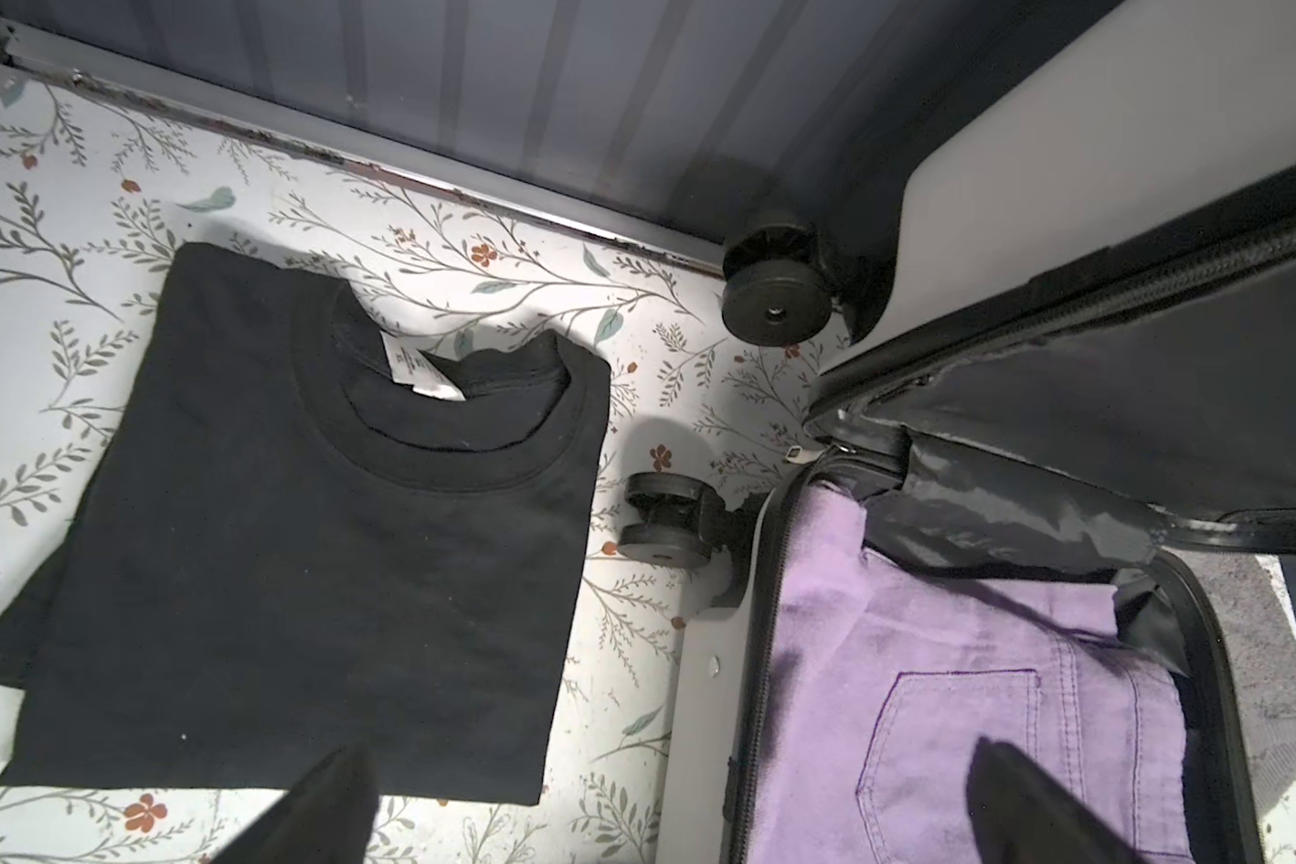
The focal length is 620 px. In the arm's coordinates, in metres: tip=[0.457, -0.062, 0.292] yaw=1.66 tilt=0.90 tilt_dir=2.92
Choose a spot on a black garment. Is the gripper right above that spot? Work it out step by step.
Black garment: at (306, 585)
Where the gripper would land: (481, 721)
Gap right in the picture ~ -0.089 m
Gap up in the picture ~ 0.059 m
Picture right, in the arm's axes = (cos(yaw), sin(yaw)) = (cos(1.66), sin(1.66)) = (-0.089, 0.996)
Picture up, in the arm's axes = (-sin(yaw), cos(yaw)) = (-0.996, -0.089)
Move = gap right * picture right + gap up * picture up = -0.089 * (-0.089, 0.996) + 0.059 * (-0.996, -0.089) = (-0.051, -0.094) m
New position = tip + move = (0.457, -0.062) + (-0.051, -0.094) = (0.406, -0.156) m
Distance to move = sqrt((-0.051)**2 + (-0.094)**2) = 0.107 m
Lined up (within 0.02 m)? 0.107 >= 0.02, so no
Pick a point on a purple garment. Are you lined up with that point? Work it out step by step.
Purple garment: at (916, 666)
Where the gripper would land: (481, 721)
Gap right in the picture ~ 0.253 m
Gap up in the picture ~ 0.025 m
Picture right, in the arm's axes = (cos(yaw), sin(yaw)) = (cos(1.66), sin(1.66)) = (-0.089, 0.996)
Picture up, in the arm's axes = (-sin(yaw), cos(yaw)) = (-0.996, -0.089)
Move = gap right * picture right + gap up * picture up = 0.253 * (-0.089, 0.996) + 0.025 * (-0.996, -0.089) = (-0.047, 0.250) m
New position = tip + move = (0.457, -0.062) + (-0.047, 0.250) = (0.410, 0.188) m
Distance to move = sqrt((-0.047)**2 + 0.250**2) = 0.254 m
Lined up (within 0.02 m)? 0.254 >= 0.02, so no
